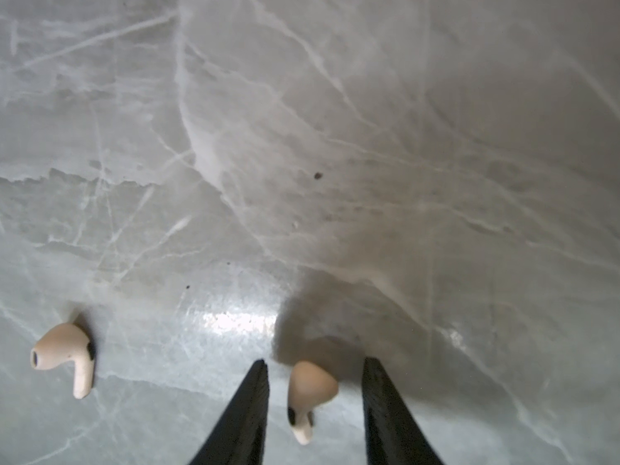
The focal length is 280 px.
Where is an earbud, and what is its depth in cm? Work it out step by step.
Pixel: (67, 345)
Edge pixels: (42, 337), (93, 374)
Size in the image = sqrt((93 - 42)**2 + (374 - 337)**2) = 63 px
Actual size ~ 2.5 cm
Depth = focal length * actual size / size in the image = 280 * 2.5 / 63 = 11.1 cm
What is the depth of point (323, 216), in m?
0.092
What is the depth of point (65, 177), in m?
0.106
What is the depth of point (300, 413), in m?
0.099
